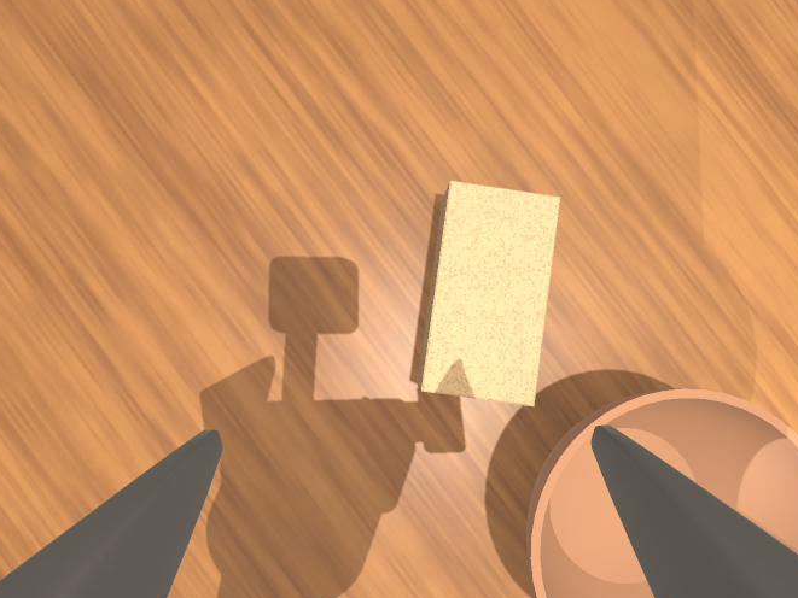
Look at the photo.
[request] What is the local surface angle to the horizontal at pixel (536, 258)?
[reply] about 0°
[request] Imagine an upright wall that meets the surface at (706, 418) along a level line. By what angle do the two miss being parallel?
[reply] about 28°
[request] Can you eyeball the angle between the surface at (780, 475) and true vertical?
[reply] about 23°
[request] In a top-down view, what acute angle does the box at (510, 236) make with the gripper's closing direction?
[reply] about 81°
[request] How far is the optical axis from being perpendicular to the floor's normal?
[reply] about 84°
